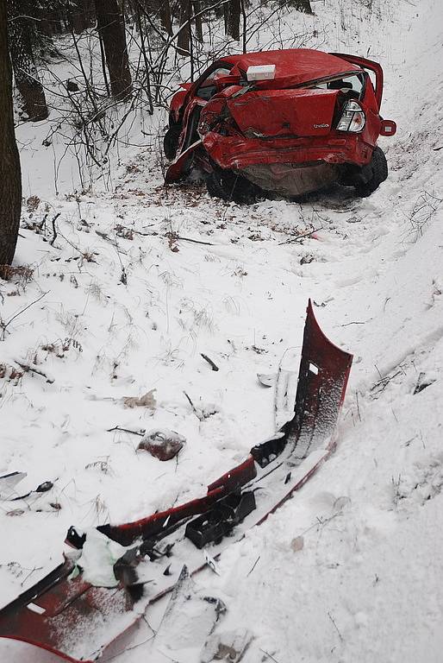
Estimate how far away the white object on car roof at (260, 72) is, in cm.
598.0
